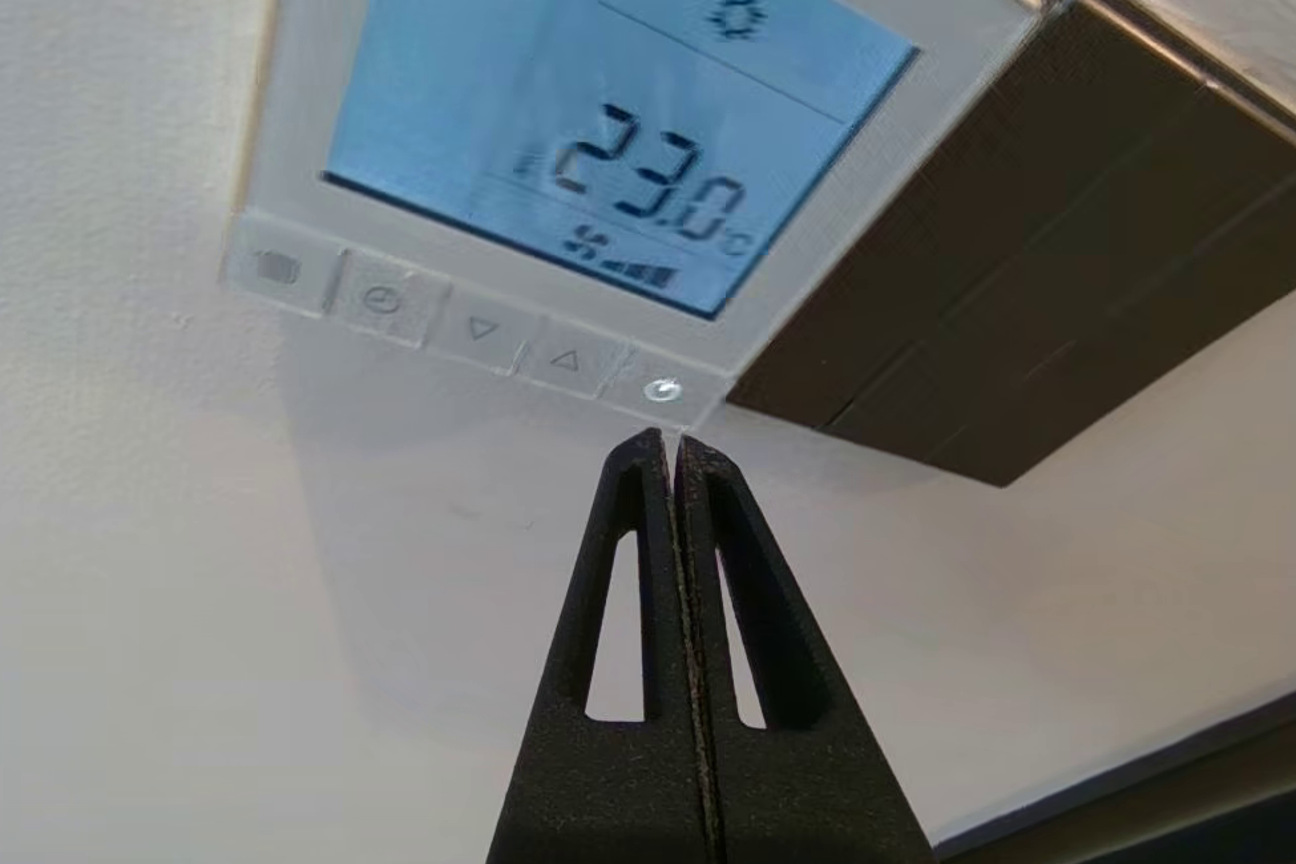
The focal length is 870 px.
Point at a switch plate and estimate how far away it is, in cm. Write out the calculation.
Position in the image: (1057, 267)
Opposite edges: (928, 464), (1237, 104)
Size in pixels = √((1237 − 928)² + (464 − 104)²) = 474 px
Real size ≈ 8.2 cm
Distance = focal length × real size ÷ size in pixels = 870 × 8.2 ÷ 474 = 15.1 cm
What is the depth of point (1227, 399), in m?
0.19
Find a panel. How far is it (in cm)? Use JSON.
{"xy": [625, 200], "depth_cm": 12.5}
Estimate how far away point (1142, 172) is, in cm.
12.8
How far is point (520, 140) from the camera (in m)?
0.12
